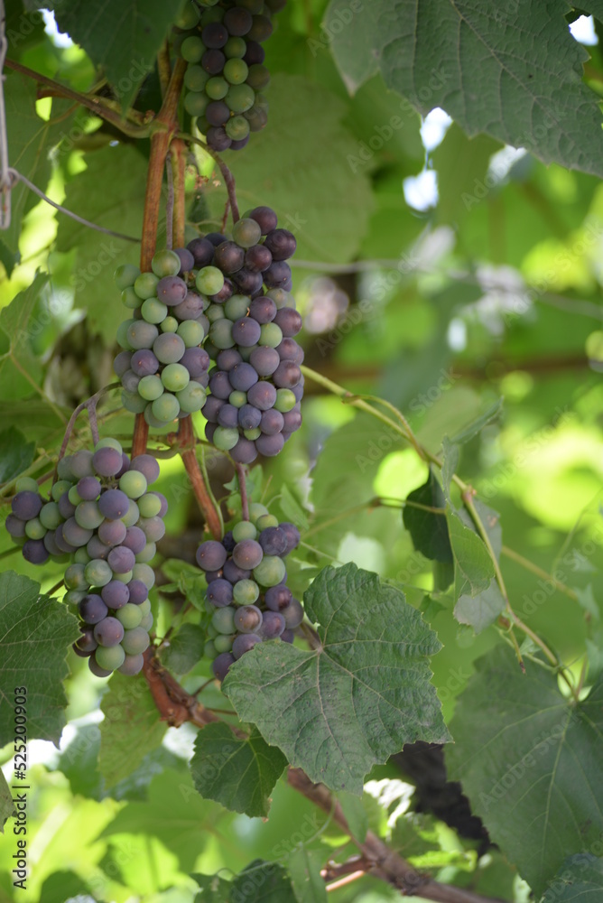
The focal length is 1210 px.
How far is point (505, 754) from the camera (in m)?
0.791
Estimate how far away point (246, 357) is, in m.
0.671
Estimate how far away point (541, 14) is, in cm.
71.5
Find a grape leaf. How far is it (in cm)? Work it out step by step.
Pixel: (345, 681)
Endpoints: (285, 753), (406, 603)
Size in the image = √((406 - 285)² + (753 - 603)²) = 193 px
Physical size ≈ 10.7 cm
Distance from the camera = focal length × physical size / size in the image = 1210 × 10.7 / 193 = 67.1 cm
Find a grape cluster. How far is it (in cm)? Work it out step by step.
Pixel: (254, 340)
Endpoints: (248, 463), (257, 207)
Size in the image = √((257 - 248)² + (463 - 207)²) = 256 px
Physical size ≈ 14.2 cm
Distance from the camera = focal length × physical size / size in the image = 1210 × 14.2 / 256 = 67.1 cm
